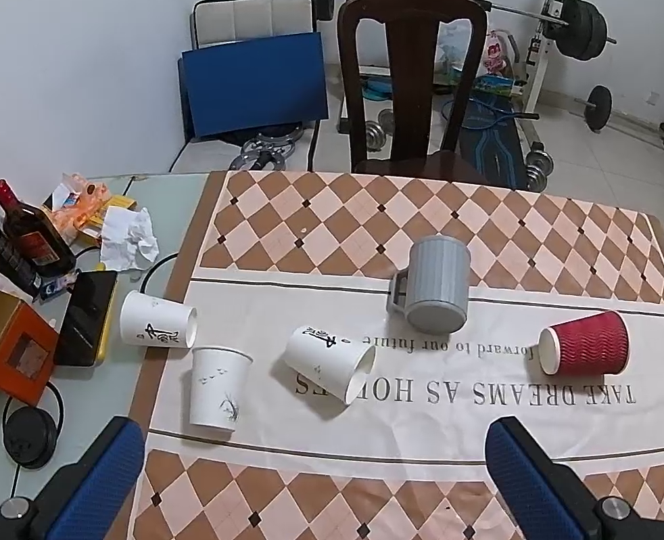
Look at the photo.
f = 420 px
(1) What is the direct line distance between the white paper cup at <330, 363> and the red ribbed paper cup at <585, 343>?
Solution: 31.7 cm
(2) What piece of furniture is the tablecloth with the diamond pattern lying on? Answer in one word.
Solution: Table
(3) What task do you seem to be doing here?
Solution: I seem to be picking up or arranging the cups on the table.
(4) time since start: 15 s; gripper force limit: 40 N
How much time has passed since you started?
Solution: 15 seconds have passed since I started.
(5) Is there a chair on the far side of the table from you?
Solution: Yes, there is.
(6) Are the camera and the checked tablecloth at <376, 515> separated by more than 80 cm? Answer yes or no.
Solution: no
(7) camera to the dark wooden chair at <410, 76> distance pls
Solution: 103.5 cm
